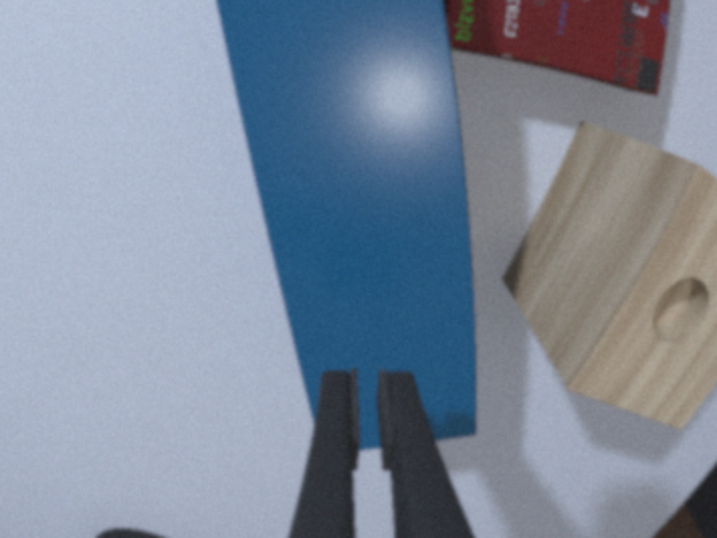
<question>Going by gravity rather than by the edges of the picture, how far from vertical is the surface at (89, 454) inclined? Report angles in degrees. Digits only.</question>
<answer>90</answer>
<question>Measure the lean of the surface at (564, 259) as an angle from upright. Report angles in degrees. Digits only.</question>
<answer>0</answer>
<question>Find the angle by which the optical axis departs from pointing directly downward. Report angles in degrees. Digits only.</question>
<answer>23</answer>
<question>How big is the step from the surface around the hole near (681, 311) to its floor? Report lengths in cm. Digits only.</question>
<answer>1.0</answer>
